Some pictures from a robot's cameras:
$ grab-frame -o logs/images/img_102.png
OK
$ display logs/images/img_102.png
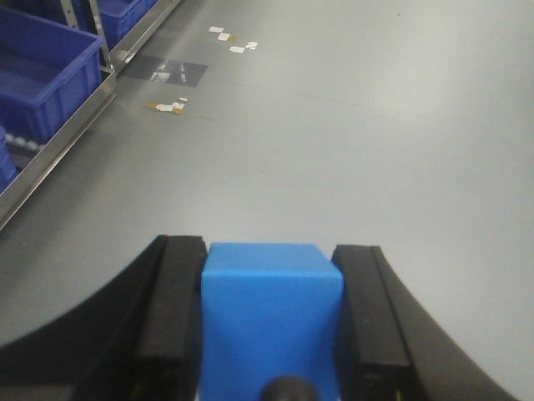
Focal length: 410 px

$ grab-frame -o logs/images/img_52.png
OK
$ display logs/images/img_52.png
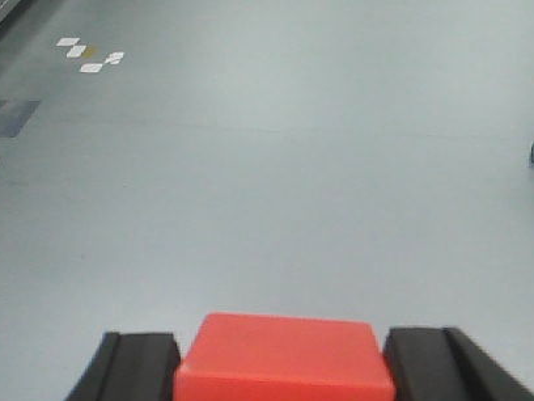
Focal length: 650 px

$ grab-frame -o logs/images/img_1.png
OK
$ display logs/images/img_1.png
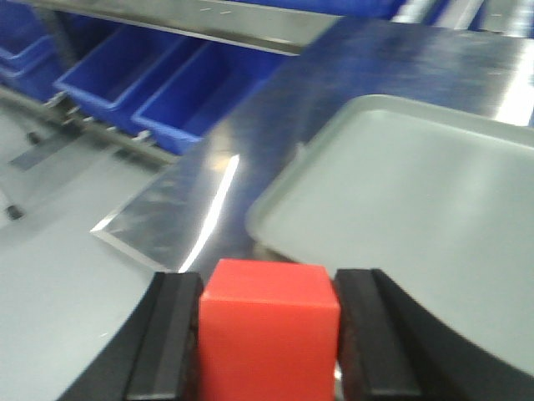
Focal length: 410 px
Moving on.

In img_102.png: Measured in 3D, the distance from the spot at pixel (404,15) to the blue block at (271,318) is 2.43 m.
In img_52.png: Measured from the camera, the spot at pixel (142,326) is 1.28 m away.
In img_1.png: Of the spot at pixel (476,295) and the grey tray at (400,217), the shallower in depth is the spot at pixel (476,295).
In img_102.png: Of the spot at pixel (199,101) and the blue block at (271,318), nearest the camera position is the blue block at (271,318).
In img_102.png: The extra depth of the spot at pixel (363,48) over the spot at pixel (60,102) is 0.82 m.
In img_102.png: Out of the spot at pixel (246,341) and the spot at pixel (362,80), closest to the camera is the spot at pixel (246,341).
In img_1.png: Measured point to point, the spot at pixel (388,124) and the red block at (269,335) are 0.39 m apart.
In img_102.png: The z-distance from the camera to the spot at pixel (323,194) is 1.34 m.
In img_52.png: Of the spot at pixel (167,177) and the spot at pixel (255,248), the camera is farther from the spot at pixel (167,177).
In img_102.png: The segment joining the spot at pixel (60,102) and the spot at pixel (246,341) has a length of 1.20 m.
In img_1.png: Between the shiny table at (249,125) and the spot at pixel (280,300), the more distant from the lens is the shiny table at (249,125).
